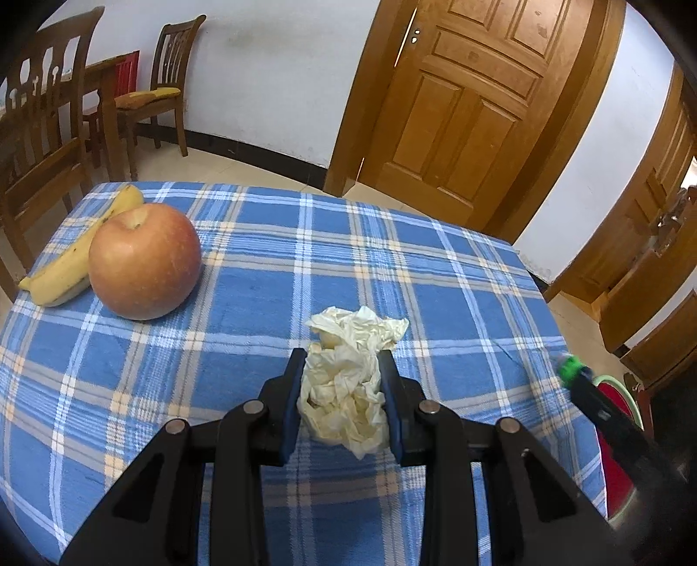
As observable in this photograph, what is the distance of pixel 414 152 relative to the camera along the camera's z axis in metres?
1.240

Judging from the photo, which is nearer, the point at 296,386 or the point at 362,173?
the point at 296,386

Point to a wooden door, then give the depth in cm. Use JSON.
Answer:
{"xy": [475, 100], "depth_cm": 92.5}

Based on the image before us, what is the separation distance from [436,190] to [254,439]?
1475mm

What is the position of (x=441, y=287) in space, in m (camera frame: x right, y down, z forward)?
(0.086, -0.001, 0.227)

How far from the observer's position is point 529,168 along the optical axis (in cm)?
95.5

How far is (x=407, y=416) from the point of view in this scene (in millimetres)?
74

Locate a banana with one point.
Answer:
[74, 265]

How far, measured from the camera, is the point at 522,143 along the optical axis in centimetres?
95.1

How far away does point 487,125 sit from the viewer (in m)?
0.979

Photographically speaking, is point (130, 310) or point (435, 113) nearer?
point (130, 310)

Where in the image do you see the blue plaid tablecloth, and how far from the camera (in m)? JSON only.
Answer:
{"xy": [270, 278], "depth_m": 0.183}

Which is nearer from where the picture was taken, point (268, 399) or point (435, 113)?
point (268, 399)

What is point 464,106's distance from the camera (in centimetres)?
97.1

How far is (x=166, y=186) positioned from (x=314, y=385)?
0.836 ft

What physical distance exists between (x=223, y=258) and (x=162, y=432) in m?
0.147

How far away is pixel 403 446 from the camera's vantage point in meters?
0.064

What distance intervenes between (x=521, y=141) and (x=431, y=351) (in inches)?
52.78

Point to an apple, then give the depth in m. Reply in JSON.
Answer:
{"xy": [143, 261], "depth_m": 0.104}

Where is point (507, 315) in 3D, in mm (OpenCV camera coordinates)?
(160, 26, 229)

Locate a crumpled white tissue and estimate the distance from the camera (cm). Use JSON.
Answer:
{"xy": [348, 383], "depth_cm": 10.0}

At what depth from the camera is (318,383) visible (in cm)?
10.1
